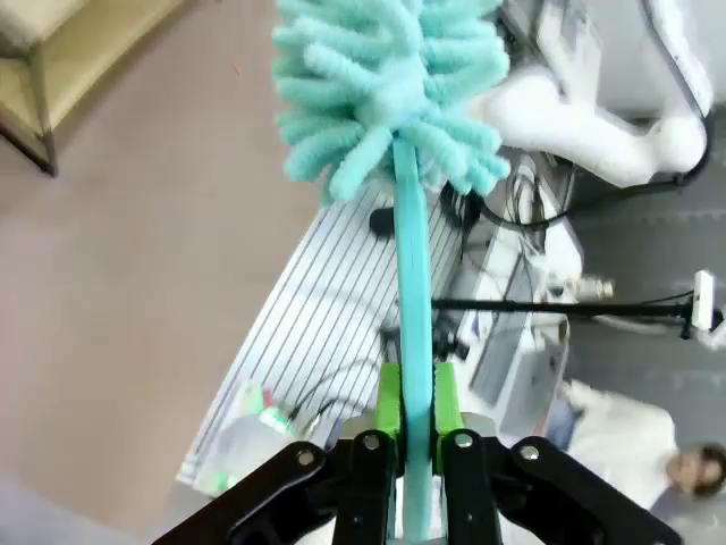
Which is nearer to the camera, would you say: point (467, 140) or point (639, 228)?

point (467, 140)

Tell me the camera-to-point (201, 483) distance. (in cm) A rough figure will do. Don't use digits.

sixty-eight centimetres

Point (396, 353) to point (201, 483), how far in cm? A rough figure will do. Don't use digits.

fifty-three centimetres

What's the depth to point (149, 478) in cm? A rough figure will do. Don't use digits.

fifty centimetres

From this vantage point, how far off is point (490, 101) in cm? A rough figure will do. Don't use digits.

seventy-four centimetres

